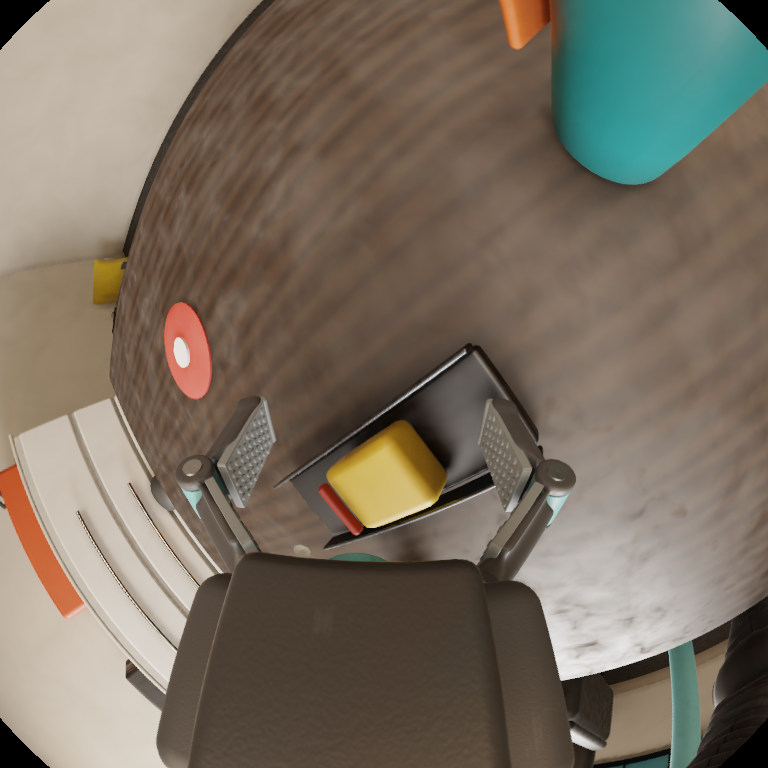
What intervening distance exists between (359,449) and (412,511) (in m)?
0.043

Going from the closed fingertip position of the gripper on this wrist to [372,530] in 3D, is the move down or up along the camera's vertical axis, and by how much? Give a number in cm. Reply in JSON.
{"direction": "down", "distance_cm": 8.2}

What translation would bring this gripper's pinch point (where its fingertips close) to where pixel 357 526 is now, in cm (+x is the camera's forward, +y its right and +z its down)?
(2.6, -1.1, 6.5)

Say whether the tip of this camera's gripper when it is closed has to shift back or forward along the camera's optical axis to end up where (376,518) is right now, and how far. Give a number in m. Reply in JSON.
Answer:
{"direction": "forward", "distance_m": 0.024}

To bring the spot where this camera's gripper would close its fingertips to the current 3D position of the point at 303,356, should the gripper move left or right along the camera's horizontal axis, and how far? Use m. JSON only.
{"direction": "left", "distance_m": 0.052}

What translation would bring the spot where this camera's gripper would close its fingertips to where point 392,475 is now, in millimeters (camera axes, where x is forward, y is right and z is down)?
(10, 8, 29)

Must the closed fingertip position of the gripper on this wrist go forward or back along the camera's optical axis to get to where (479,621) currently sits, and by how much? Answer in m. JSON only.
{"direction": "back", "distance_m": 0.110}

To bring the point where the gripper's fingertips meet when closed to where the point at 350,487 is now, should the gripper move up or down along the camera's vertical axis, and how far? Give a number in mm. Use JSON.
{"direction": "down", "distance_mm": 41}

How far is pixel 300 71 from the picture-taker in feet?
0.458

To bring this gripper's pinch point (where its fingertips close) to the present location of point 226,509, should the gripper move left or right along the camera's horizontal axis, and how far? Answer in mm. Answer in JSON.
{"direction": "left", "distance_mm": 42}

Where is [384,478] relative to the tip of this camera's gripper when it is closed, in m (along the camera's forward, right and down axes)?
(0.013, 0.004, 0.031)

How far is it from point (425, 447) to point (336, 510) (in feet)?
0.201

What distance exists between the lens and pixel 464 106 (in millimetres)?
114

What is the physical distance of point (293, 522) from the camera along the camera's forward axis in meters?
0.273

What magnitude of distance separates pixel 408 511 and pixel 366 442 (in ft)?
0.145

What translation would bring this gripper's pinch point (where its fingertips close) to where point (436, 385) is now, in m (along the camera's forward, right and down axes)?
(0.020, 0.031, -0.015)

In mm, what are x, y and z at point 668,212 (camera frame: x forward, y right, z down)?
(87, 141, -85)

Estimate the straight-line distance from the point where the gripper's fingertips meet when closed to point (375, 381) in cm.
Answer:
5.4

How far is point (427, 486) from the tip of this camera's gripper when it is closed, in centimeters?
4.3

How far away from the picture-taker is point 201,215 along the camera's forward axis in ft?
0.715
